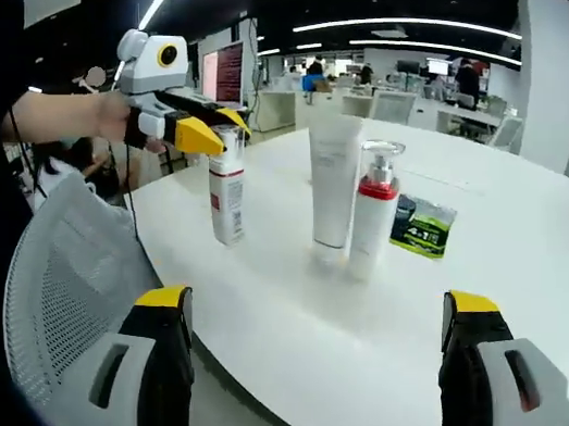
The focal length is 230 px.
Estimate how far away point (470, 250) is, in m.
0.289
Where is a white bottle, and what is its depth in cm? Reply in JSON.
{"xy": [379, 187], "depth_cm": 20.8}
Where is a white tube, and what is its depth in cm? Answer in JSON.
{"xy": [335, 135], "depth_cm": 22.2}
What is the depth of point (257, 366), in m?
0.163
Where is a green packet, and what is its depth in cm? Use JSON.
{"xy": [422, 224], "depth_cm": 35.3}
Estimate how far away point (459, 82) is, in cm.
316.3
